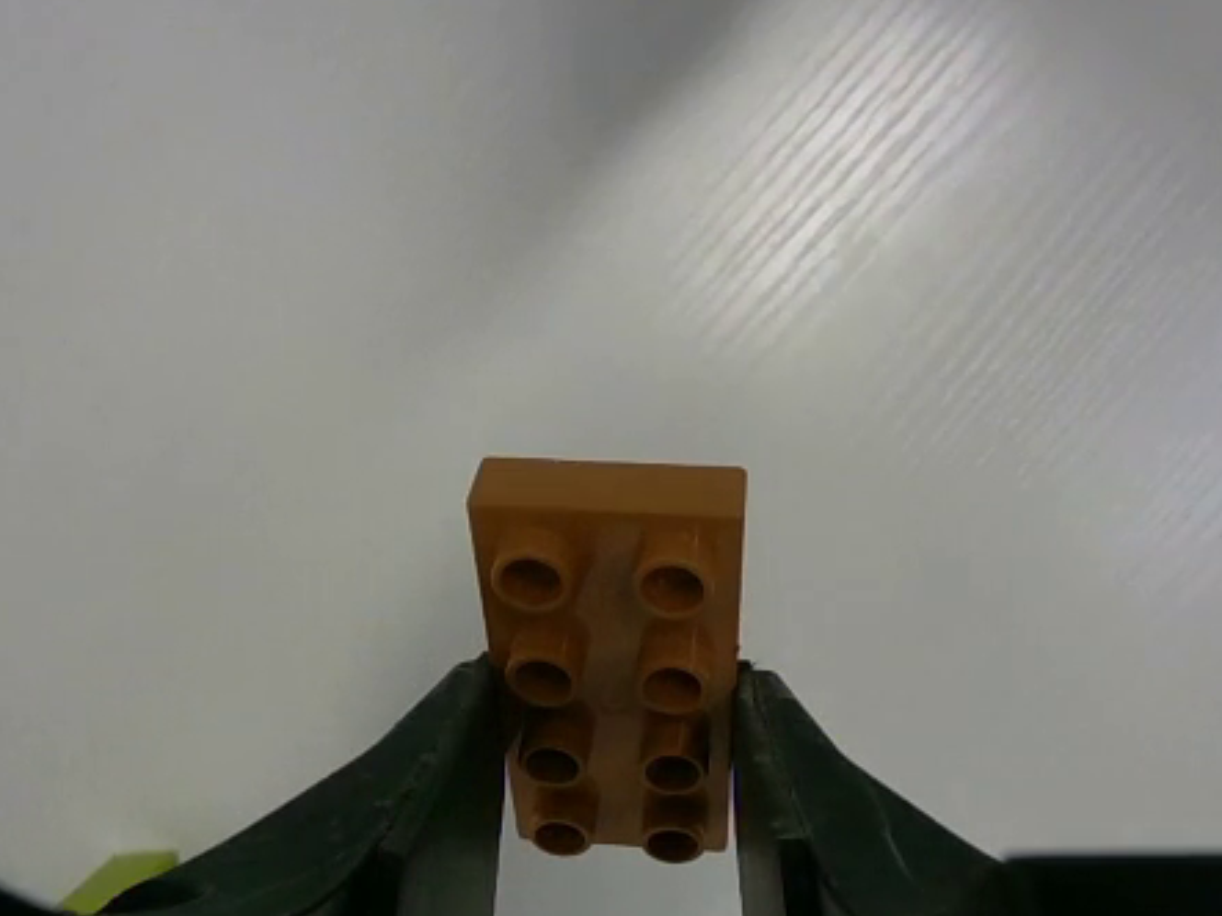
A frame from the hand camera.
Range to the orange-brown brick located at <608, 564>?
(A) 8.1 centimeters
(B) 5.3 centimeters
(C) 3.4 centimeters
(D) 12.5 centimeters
(D) 12.5 centimeters
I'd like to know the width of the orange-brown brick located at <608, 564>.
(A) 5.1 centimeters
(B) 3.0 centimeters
(B) 3.0 centimeters
